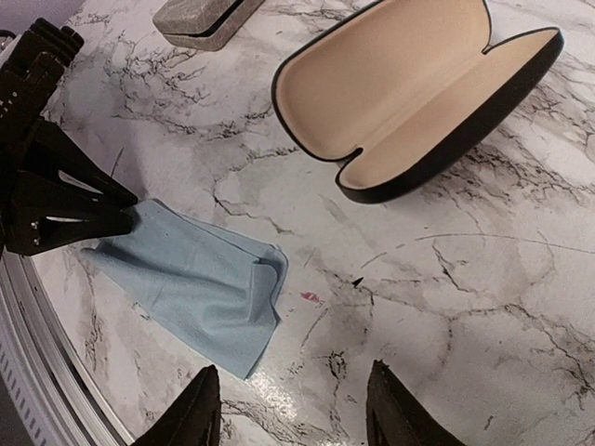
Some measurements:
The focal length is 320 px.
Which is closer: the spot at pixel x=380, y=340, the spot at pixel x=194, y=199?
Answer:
the spot at pixel x=380, y=340
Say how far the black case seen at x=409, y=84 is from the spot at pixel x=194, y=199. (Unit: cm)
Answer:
14.3 cm
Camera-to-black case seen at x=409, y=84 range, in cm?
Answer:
16.0 cm
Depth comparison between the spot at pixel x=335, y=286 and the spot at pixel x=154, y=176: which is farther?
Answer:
the spot at pixel x=154, y=176
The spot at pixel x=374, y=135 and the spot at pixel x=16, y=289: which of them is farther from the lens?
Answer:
the spot at pixel x=16, y=289
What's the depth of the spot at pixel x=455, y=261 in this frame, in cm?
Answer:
14.1 cm
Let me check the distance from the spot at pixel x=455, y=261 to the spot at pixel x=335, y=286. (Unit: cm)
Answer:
6.1 cm
